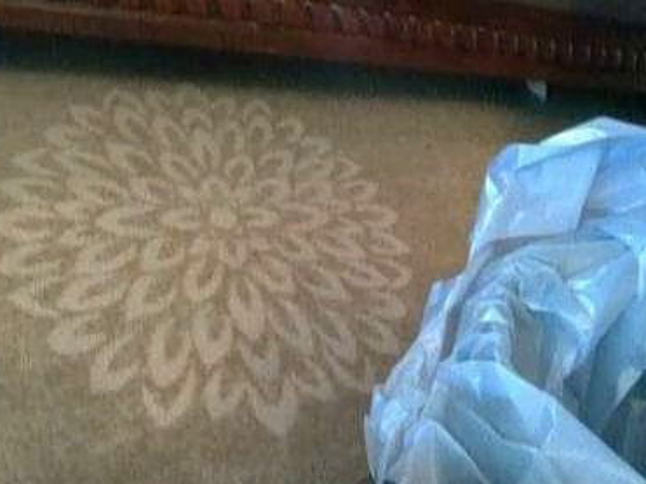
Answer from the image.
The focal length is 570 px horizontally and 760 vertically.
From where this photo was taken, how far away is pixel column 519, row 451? ~17.6 cm.
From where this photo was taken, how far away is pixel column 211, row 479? ~44.2 cm.
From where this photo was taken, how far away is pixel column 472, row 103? ~100.0 cm.
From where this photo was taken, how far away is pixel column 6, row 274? ~52.1 cm.
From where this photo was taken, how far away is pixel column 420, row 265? ~68.2 cm.
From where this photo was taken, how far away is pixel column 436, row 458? ~18.4 cm.
